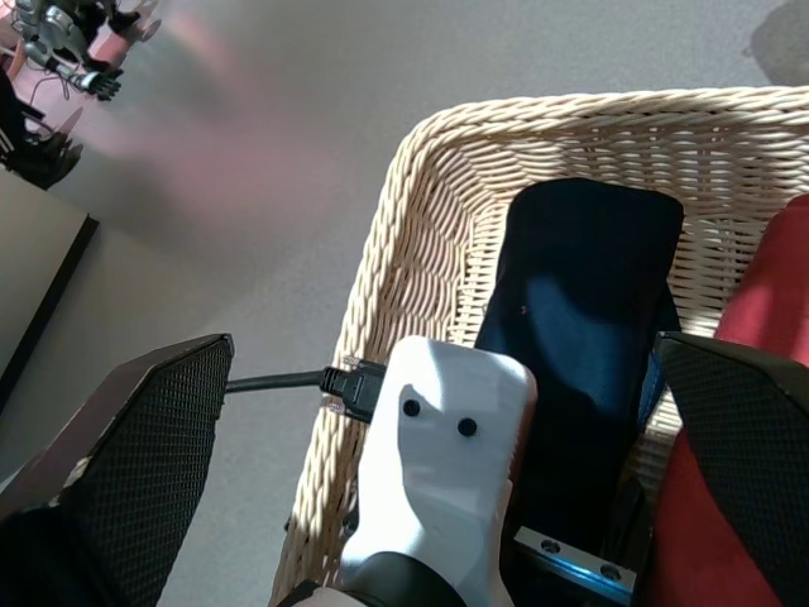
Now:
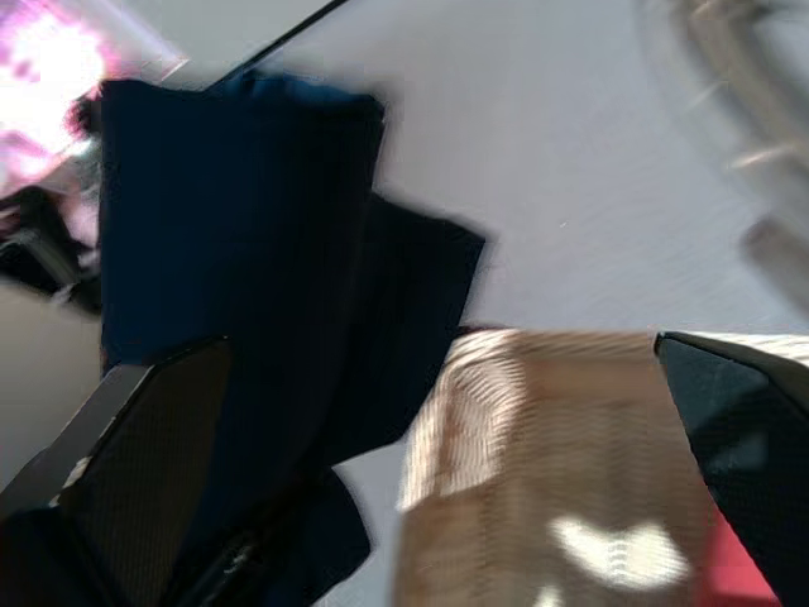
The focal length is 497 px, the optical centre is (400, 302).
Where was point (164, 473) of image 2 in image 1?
on the gripper
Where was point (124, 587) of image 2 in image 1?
on the gripper
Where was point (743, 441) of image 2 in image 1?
on the gripper
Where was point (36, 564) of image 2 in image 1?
on the gripper
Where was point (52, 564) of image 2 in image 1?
on the gripper
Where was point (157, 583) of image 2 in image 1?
on the gripper
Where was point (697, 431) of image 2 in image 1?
on the gripper
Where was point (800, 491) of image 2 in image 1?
on the gripper
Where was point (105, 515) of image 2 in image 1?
on the gripper
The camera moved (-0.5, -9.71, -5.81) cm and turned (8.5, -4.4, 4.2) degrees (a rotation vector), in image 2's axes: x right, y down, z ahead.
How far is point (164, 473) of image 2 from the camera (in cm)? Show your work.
Same point in image 1: it moves with the camera, so can't triangulate
Depth by eye ≈ 7.5 cm
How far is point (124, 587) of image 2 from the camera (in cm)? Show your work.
Same point in image 1: it moves with the camera, so can't triangulate
Depth by eye ≈ 6.4 cm
